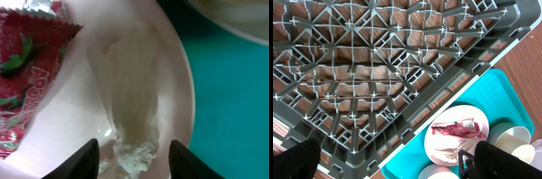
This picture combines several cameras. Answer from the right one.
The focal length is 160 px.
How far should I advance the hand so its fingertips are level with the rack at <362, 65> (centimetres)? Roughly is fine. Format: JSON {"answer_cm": 25}
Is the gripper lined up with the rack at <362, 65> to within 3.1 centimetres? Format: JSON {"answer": false}
